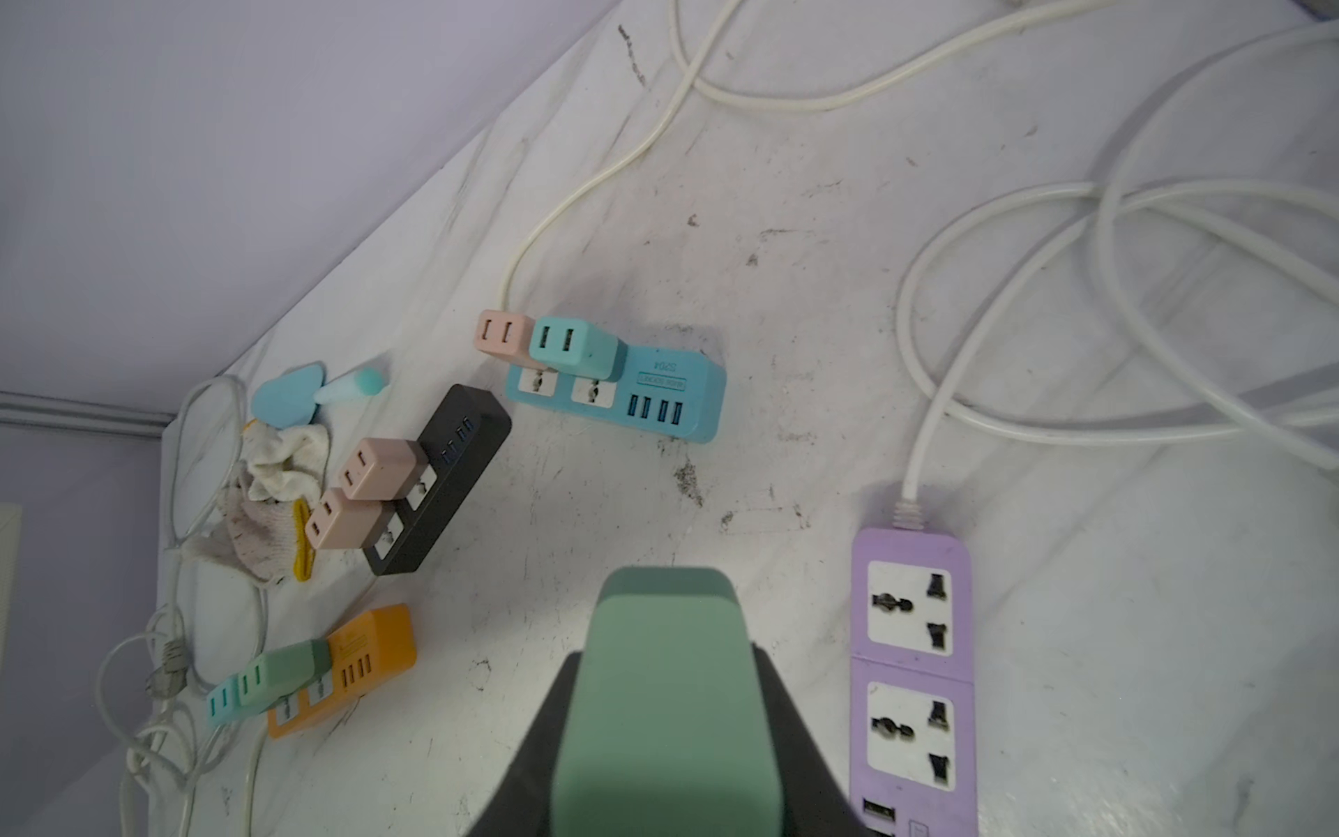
Looking through the camera, how would the teal plug seen at column 569, row 344 have to move, left/right, up/down and forward/back, to end up at the blue power strip seen at column 662, row 393? Measure in m. Count right and down and forward as positive.
Answer:
(+0.054, +0.027, +0.015)
Is the teal plug narrow enough for the robot's fingers, which open to 0.041 m?
Answer:
yes
